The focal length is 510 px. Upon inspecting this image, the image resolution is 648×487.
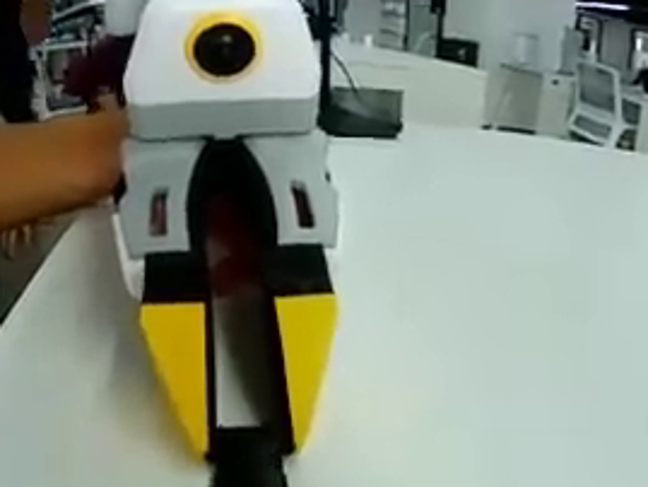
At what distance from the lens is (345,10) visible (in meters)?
5.947

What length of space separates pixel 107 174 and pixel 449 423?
0.266 meters

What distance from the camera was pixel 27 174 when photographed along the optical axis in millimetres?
307

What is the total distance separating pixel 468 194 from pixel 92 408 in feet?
1.092

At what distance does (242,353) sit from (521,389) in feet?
0.366

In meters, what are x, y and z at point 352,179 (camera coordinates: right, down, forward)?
(0.024, -0.052, 0.415)

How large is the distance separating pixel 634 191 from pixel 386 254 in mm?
381

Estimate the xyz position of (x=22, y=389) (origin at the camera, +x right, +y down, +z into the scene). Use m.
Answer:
(-0.109, 0.052, 0.158)

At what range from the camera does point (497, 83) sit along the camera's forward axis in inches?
177.07

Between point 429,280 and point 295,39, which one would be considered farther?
point 429,280

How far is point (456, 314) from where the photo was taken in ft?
0.764

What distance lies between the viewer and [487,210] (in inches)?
14.63

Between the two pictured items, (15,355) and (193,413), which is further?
(15,355)

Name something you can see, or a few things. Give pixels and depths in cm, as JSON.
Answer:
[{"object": "white table", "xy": [644, 362], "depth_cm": 20.4}]

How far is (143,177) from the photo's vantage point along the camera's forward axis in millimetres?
182

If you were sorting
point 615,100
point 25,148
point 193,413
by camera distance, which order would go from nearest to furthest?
point 193,413
point 25,148
point 615,100

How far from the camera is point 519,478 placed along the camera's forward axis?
0.143m

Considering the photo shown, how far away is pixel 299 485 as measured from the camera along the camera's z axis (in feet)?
0.449
